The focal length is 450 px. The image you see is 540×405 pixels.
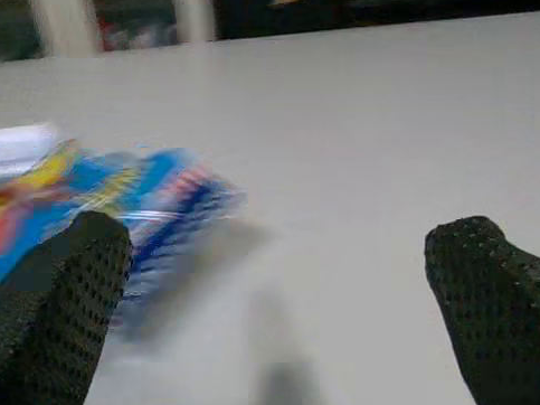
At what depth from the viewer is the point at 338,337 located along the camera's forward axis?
18.2 centimetres

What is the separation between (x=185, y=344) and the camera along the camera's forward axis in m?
0.183

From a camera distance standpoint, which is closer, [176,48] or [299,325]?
[299,325]

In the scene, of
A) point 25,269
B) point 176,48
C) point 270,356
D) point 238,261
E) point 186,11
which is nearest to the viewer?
point 25,269

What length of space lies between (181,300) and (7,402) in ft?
0.495

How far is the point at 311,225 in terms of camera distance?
0.826 ft

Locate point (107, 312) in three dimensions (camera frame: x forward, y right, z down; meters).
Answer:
(0.087, -0.032, 0.021)

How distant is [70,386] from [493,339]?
0.070m

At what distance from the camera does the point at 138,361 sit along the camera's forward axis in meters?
0.177

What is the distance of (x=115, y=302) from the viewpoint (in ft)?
0.302

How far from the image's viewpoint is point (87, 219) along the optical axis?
0.305 ft

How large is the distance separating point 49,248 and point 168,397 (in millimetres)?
106

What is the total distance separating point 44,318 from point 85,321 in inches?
0.53

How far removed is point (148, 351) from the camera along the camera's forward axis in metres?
0.181

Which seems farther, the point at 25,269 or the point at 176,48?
the point at 176,48

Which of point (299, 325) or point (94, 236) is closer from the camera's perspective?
point (94, 236)

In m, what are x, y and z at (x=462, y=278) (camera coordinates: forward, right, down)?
(0.090, 0.037, 0.015)

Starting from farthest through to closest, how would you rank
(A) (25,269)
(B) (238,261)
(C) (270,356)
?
(B) (238,261) → (C) (270,356) → (A) (25,269)

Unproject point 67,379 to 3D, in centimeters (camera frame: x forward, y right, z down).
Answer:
(6.9, -3.2, 2.8)

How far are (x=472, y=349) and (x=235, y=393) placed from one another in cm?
10.1

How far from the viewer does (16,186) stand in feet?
0.786

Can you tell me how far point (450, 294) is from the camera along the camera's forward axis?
0.095 m

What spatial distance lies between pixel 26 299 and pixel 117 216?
141 mm
